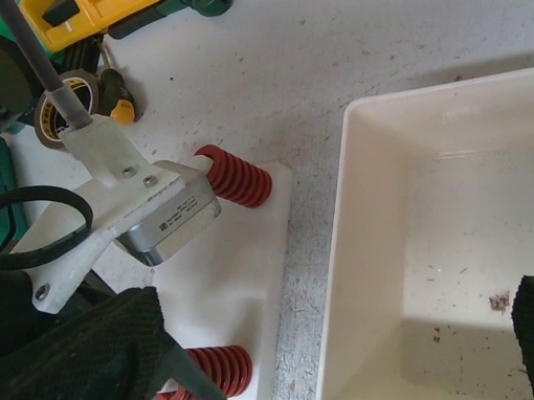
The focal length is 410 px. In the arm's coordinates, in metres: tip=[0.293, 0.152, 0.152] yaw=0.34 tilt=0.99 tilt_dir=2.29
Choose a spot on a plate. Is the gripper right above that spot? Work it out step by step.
Plate: pixel (229, 280)
Spot straight below the gripper: (469, 326)
Offset right in the image: about -0.160 m
Offset up in the image: about 0.033 m
Image right, in the arm's axes = (cos(yaw), sin(yaw)) = (cos(0.34), sin(0.34)) = (0.943, 0.333)
Image up, in the arm's axes = (-sin(yaw), cos(yaw)) = (-0.333, 0.943)
Move = offset right * image right + offset up * image up = -0.160 * (0.943, 0.333) + 0.033 * (-0.333, 0.943) = (-0.162, -0.022) m
Target = tip + move = (0.293, 0.152) + (-0.162, -0.022) = (0.131, 0.130) m
Distance to move = sqrt((-0.162)^2 + (-0.022)^2) = 0.163 m
Lined up (within 0.02 m)? 0.163 >= 0.02, so no
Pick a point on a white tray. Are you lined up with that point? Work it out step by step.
White tray: pixel (350, 259)
Spot straight below the gripper: (469, 326)
Offset right in the image: about -0.039 m
Offset up in the image: about 0.029 m
Image right, in the arm's axes = (cos(yaw), sin(yaw)) = (cos(0.34), sin(0.34)) = (0.943, 0.333)
Image up, in the arm's axes = (-sin(yaw), cos(yaw)) = (-0.333, 0.943)
Move = offset right * image right + offset up * image up = -0.039 * (0.943, 0.333) + 0.029 * (-0.333, 0.943) = (-0.046, 0.014) m
Target = tip + move = (0.293, 0.152) + (-0.046, 0.014) = (0.247, 0.166) m
Distance to move = sqrt((-0.046)^2 + 0.014^2) = 0.048 m
Lined up (within 0.02 m)? 0.048 >= 0.02, so no
